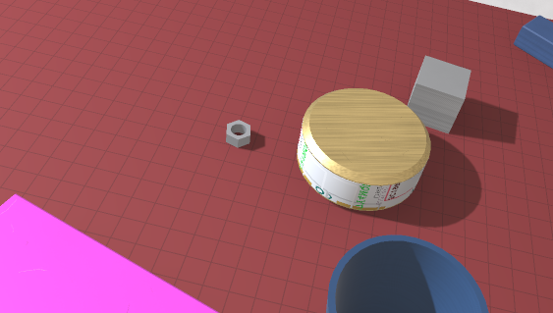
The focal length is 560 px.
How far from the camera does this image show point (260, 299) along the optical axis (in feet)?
1.020

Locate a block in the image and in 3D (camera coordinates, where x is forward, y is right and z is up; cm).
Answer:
(439, 93), at (38.8, 11.6, 4.5)

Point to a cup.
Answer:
(404, 308)

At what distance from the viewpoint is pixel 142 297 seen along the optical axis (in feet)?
0.801

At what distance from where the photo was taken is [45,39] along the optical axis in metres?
0.433

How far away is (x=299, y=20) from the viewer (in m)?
0.485

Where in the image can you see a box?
[46,300]

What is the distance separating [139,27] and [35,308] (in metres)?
0.273

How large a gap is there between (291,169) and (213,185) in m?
0.053

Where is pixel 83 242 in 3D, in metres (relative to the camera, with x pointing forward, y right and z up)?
(0.259, -0.086, -0.038)

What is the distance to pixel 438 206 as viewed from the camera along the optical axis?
0.365 meters

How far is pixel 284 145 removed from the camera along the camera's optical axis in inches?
15.22

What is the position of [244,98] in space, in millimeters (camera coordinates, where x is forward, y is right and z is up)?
(413, -24, 43)

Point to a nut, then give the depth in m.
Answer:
[238,129], 0.388 m

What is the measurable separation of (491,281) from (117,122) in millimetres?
262

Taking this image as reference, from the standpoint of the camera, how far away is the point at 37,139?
369 millimetres

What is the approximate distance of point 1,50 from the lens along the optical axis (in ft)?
1.379

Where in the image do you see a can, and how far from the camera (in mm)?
(362, 148), 344 mm
